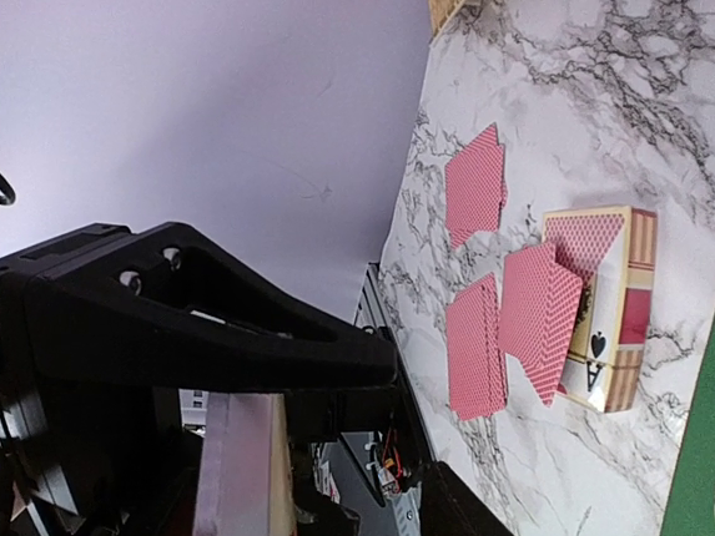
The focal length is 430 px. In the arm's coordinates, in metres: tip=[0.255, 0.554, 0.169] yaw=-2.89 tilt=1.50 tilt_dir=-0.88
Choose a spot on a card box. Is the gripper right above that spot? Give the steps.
Card box: at (605, 306)
Going straight down, the gripper lands at: (315, 488)
Error right in the picture ≈ -0.005 m, after correcting for the viewing angle (in raw pixels, the point is right of the landing spot)
Error up in the picture ≈ 0.066 m
Picture right, in the arm's axes = (cos(yaw), sin(yaw)) = (cos(-2.89), sin(-2.89)) = (-0.969, -0.249)
Picture up, in the arm's axes = (-sin(yaw), cos(yaw)) = (0.249, -0.969)
Move = error right × picture right + error up × picture up = -0.005 × (-0.969, -0.249) + 0.066 × (0.249, -0.969) = (0.021, -0.063) m
Goal = tip + move = (0.255, 0.554) + (0.021, -0.063) = (0.276, 0.491) m
Length of the move = √(0.021² + (-0.063)²) = 0.066 m
Lined up (within 0.02 m)? 0.066 ≥ 0.02, so no
